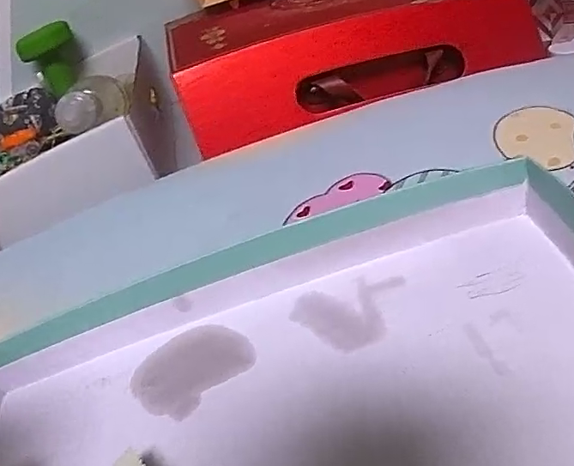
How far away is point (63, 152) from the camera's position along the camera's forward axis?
38.3cm

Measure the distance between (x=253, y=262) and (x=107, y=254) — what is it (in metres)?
0.12

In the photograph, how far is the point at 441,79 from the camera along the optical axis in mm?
435

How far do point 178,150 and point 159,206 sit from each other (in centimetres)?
19.1

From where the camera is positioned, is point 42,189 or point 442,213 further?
point 42,189

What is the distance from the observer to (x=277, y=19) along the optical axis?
46.9 cm

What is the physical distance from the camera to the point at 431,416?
0.552ft

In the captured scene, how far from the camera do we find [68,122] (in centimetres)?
44.9

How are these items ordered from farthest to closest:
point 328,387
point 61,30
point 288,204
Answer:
point 61,30 → point 288,204 → point 328,387

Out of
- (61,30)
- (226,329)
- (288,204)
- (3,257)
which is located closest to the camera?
(226,329)

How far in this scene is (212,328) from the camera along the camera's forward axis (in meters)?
0.23

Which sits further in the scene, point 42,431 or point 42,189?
point 42,189

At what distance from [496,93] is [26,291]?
33.4cm

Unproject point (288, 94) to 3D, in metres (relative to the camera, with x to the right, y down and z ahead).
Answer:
(0.003, -0.115, 0.425)

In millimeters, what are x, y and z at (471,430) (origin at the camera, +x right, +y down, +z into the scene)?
(63, 62, 160)

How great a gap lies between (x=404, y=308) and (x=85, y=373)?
0.490 feet

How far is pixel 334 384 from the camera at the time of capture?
190 millimetres

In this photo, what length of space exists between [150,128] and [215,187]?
0.15 meters

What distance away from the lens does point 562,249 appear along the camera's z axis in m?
0.21

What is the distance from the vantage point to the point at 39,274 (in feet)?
1.05

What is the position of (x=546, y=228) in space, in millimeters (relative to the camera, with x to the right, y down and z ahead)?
(118, -8, 223)

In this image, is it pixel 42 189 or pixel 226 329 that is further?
pixel 42 189

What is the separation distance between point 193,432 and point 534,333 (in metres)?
0.14
